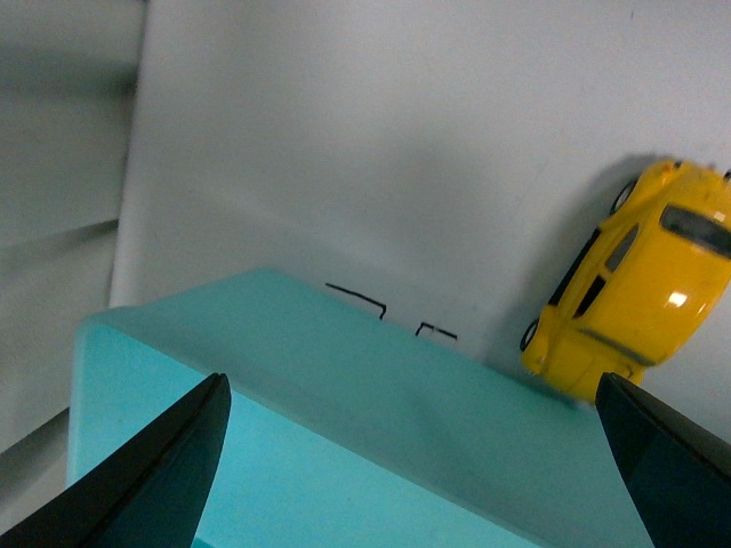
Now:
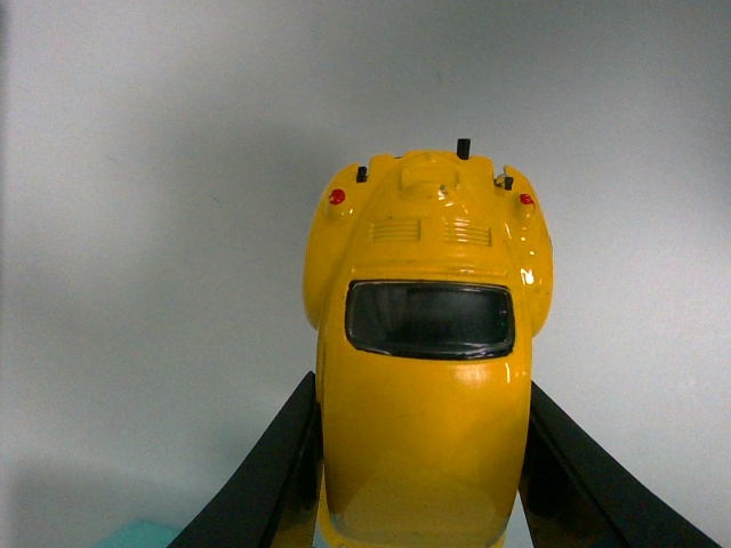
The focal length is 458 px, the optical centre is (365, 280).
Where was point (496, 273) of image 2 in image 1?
moved
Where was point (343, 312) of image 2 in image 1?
moved
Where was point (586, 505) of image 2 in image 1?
on the gripper
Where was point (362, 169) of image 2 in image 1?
moved
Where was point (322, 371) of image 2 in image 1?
on the gripper
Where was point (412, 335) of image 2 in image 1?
moved
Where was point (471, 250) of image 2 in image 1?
moved
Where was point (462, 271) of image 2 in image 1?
moved
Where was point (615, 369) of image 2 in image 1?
out of view
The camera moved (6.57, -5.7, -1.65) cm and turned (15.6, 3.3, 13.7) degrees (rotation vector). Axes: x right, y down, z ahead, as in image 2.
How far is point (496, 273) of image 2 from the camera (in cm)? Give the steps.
Match in image 1: it moved, so can't triangulate
Estimated depth ≈ 7.5 cm
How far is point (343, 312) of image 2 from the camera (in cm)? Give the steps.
Match in image 1: it moved, so can't triangulate
Estimated depth ≈ 7.6 cm
